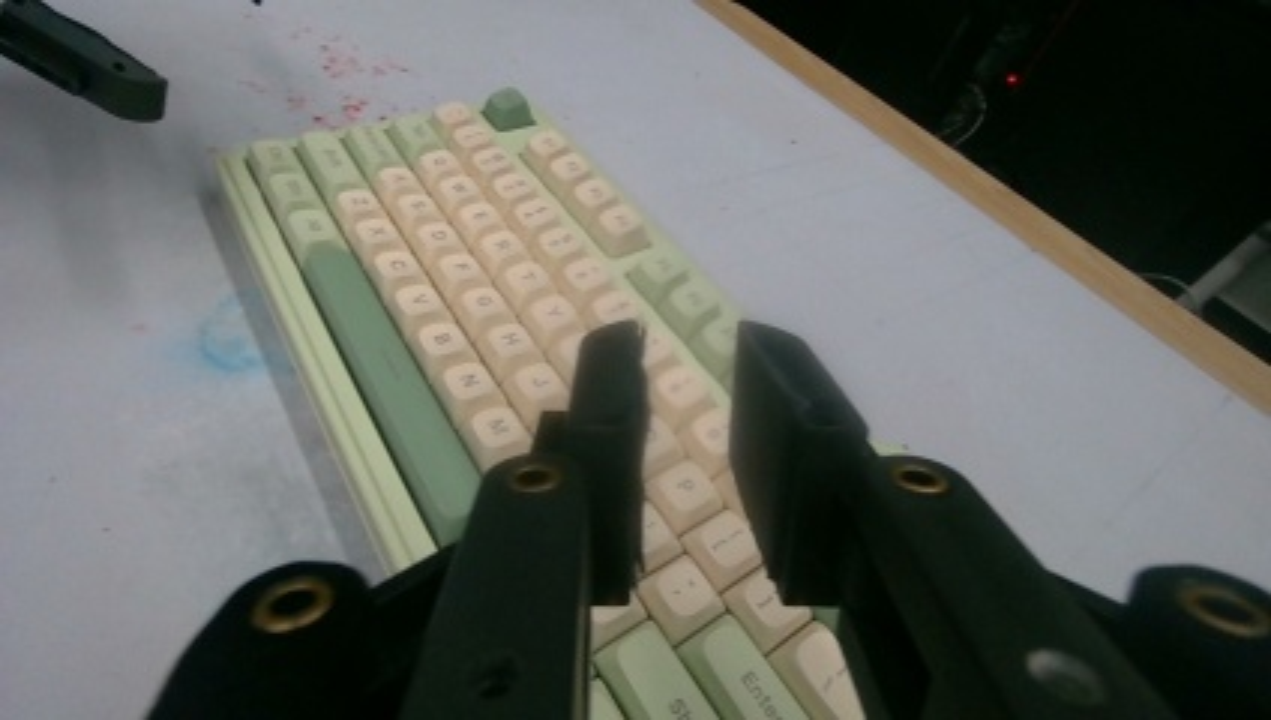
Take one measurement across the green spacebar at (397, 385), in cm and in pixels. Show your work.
Physical size ~ 1.6 cm
Edges: (367, 401), (418, 375)
Apparent size = sqrt((418 - 367)**2 + (401 - 375)**2) = 57 px
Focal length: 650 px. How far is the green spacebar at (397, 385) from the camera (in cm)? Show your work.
Depth = focal length * physical size / apparent size = 650 * 1.6 / 57 = 18.2 cm
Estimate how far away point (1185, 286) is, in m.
1.353
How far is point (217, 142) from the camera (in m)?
0.294
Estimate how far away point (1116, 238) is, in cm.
147.2
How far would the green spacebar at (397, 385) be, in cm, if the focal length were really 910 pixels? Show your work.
Depth = focal length * physical size / apparent size = 910 * 1.6 / 57 = 25.5 cm
